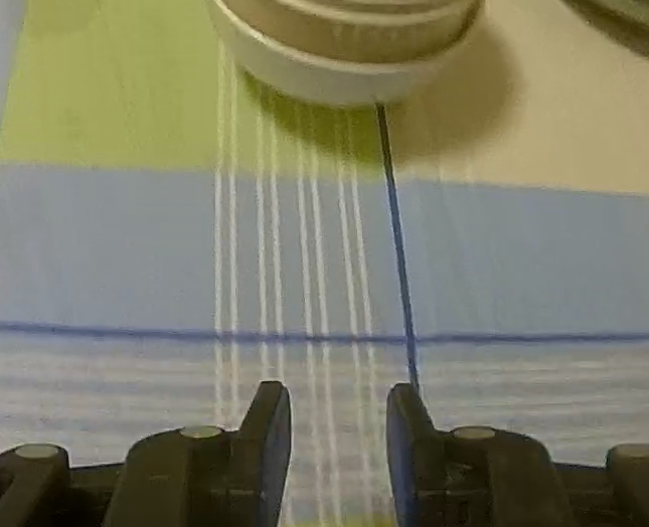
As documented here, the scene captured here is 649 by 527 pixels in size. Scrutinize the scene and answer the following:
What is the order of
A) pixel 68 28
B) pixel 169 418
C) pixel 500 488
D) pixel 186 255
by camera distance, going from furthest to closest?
pixel 68 28 > pixel 186 255 > pixel 169 418 > pixel 500 488

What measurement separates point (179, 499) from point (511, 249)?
267mm

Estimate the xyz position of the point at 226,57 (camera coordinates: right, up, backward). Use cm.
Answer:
(-4.8, 9.9, -35.4)

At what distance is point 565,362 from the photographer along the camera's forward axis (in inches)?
12.15

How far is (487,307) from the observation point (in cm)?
31.6

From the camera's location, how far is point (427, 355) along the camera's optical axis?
0.302m

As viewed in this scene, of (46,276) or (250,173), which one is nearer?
(46,276)

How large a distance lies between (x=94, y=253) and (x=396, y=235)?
0.128 meters

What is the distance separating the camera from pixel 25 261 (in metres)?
0.290

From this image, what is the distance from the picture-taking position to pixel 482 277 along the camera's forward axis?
32.1cm

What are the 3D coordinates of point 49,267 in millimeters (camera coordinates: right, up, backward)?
(-111, -2, -292)

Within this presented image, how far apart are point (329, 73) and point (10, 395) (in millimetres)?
175

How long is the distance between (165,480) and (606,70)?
0.375 m

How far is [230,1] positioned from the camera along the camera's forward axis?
0.923 feet

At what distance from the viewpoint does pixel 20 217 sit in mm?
299

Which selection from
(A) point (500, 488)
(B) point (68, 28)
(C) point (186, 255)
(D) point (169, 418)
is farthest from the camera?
(B) point (68, 28)

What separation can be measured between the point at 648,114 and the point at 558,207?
0.096m

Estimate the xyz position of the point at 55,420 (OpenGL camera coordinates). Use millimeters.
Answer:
(-100, -59, -265)

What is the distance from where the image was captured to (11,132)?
1.037 feet

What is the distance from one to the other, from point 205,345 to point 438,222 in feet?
0.382

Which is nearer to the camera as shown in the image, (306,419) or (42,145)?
(306,419)

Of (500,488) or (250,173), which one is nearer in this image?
(500,488)

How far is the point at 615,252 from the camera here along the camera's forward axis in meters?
0.338
